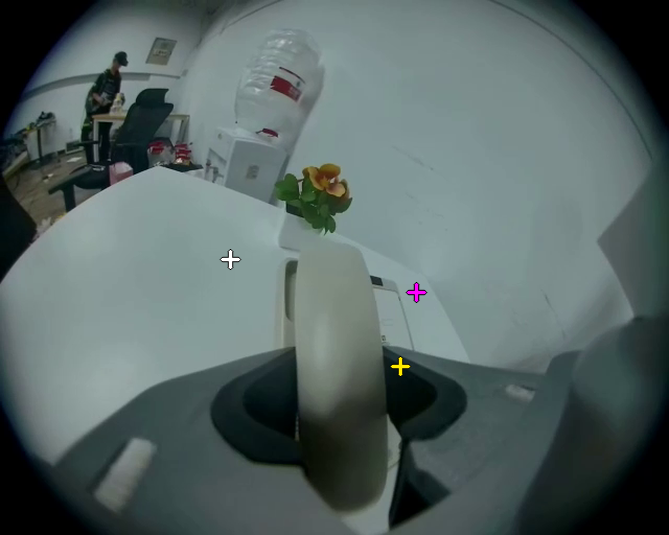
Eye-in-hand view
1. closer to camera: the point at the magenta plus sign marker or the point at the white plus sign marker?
Pretty sure it's the point at the white plus sign marker.
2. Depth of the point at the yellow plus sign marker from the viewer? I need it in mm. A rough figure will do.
Approximately 52 mm.
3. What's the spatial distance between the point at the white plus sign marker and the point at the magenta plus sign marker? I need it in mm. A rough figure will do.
Straight line: 431 mm.
